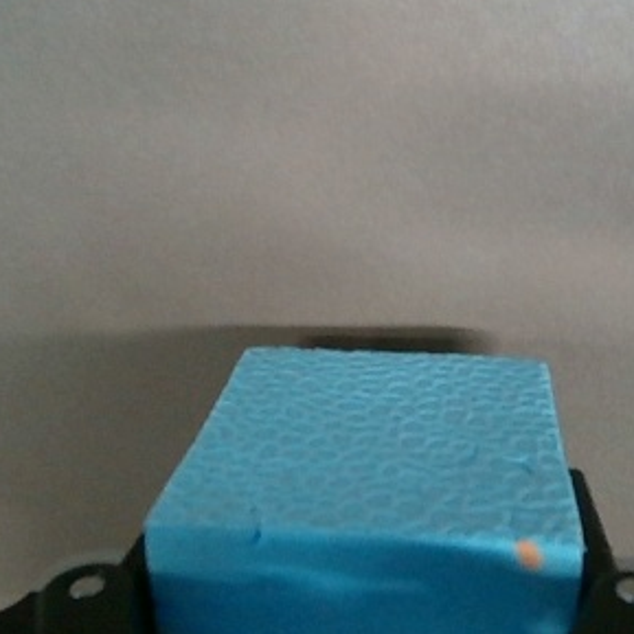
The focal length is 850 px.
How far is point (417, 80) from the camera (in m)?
0.17
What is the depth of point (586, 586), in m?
0.12
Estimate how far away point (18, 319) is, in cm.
17.4
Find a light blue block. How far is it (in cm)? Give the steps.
Location: (367, 538)
Edge pixels: (145, 539), (582, 539)
Apparent span = 582 - 145 = 437 px
Actual span: about 5.7 cm
Depth = focal length * actual span / apparent span = 850 * 5.7 / 437 = 11.1 cm
